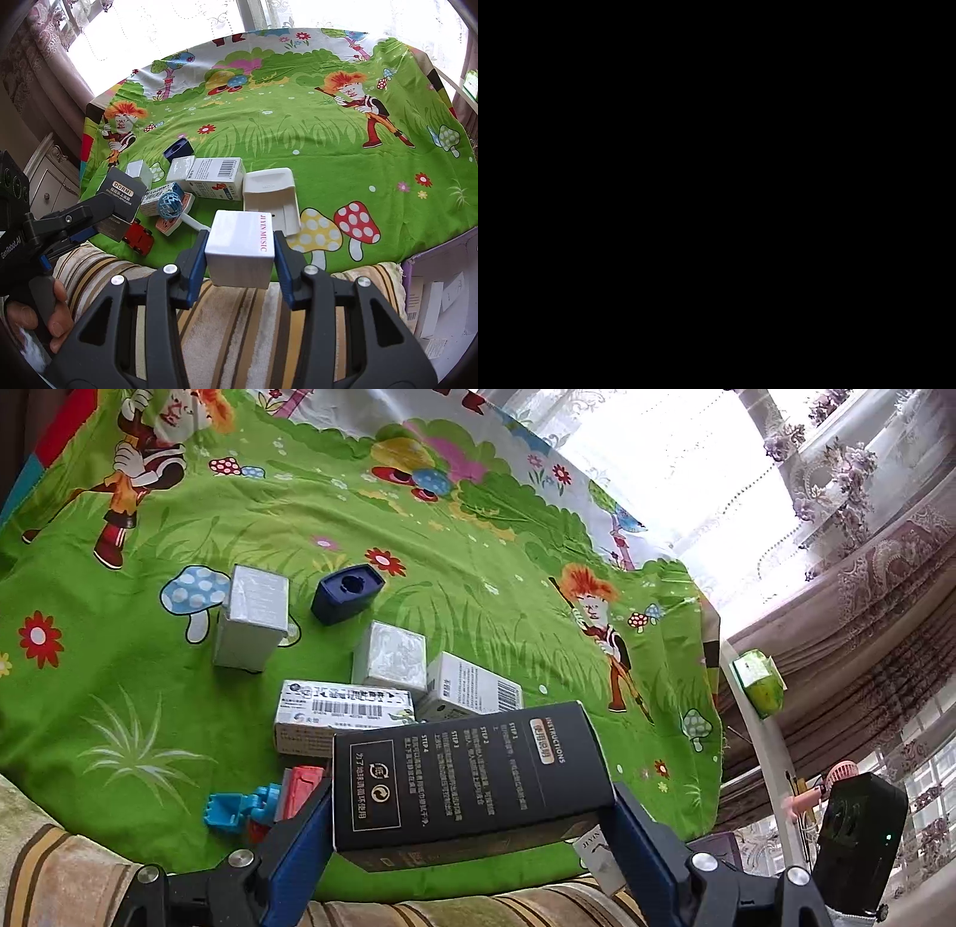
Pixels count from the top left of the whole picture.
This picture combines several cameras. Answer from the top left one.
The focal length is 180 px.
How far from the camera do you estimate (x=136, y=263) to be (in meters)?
0.217

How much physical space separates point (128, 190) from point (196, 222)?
109 millimetres

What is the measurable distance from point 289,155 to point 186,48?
560 millimetres

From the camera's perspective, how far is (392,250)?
14.7cm

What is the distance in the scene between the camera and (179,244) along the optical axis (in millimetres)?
222

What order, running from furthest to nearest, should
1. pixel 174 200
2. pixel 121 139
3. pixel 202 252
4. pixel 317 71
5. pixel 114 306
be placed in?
1. pixel 121 139
2. pixel 317 71
3. pixel 174 200
4. pixel 202 252
5. pixel 114 306

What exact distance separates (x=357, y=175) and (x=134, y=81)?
665 millimetres

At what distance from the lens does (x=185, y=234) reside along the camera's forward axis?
0.752 ft

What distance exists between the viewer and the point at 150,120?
1.476 feet

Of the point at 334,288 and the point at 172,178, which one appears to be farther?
the point at 172,178

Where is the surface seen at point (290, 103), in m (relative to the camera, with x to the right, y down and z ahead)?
(0.097, -0.167, 0.341)

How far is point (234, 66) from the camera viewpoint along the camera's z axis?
0.455 meters

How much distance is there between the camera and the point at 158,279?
2.66 inches

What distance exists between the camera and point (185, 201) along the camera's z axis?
23.8cm

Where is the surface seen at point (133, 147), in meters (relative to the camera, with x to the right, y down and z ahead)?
(-0.262, -0.092, 0.384)

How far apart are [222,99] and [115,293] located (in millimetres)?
453

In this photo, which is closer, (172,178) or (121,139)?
(172,178)
